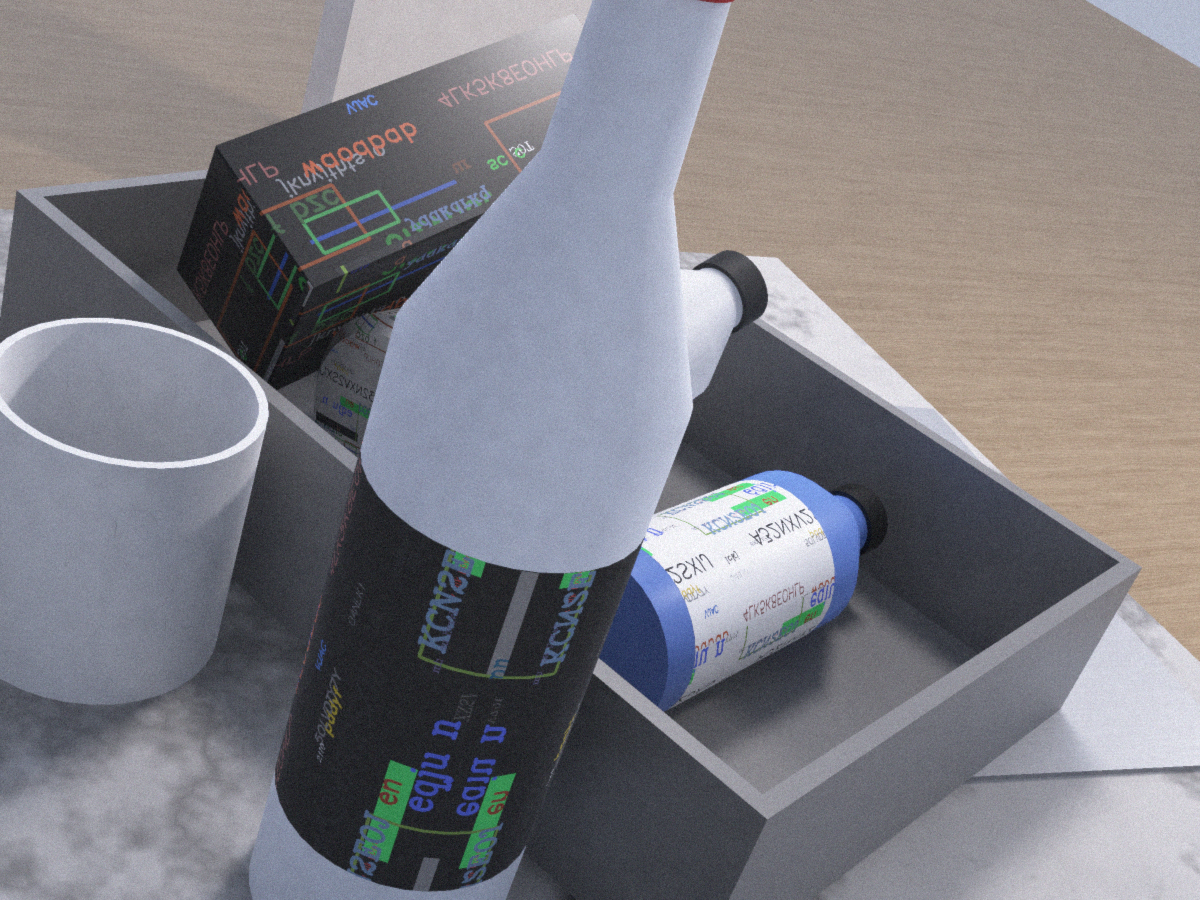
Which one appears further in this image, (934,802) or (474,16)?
(474,16)

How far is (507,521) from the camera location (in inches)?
14.91

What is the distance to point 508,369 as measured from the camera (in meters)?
0.37

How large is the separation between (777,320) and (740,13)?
3788 mm

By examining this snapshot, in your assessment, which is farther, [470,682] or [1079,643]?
[1079,643]

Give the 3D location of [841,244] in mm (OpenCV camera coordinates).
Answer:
(480, -408, 3247)

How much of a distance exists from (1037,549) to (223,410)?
32.9 centimetres

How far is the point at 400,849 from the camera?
0.43 metres

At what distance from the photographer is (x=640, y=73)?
348 mm

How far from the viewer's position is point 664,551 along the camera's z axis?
561mm

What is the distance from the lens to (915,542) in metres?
0.70

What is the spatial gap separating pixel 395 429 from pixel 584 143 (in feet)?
0.27

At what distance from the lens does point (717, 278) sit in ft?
2.03

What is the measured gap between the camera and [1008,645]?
0.56 m

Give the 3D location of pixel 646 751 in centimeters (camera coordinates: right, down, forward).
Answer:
(1.3, 8.7, 47.4)

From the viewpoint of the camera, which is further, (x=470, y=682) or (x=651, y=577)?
(x=651, y=577)

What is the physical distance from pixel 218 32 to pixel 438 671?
3.02 m
